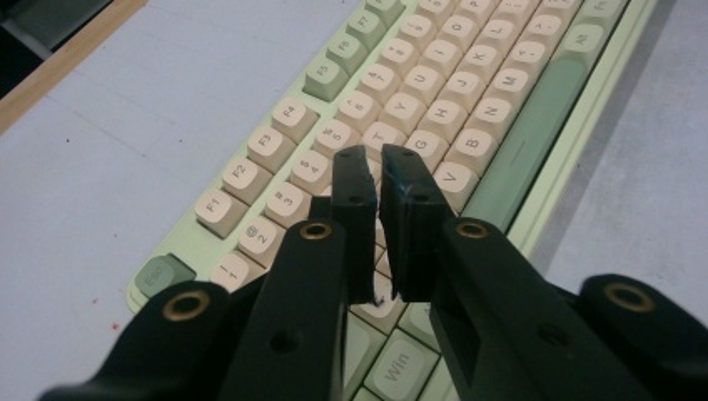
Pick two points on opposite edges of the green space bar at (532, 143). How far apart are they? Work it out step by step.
True size ≈ 1.7 cm
Endpoints: (509, 131), (546, 151)
Size in pixels = √((546 − 509)² + (151 − 131)²) = 42 px
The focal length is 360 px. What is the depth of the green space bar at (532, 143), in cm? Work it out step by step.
Distance = focal length × true size ÷ size in pixels = 360 × 1.7 ÷ 42 = 14.6 cm
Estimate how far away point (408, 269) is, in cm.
8.7
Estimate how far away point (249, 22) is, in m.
0.288
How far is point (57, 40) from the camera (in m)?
1.284
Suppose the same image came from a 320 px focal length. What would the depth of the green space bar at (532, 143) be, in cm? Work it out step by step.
Distance = focal length × true size ÷ size in pixels = 320 × 1.7 ÷ 42 = 13.0 cm
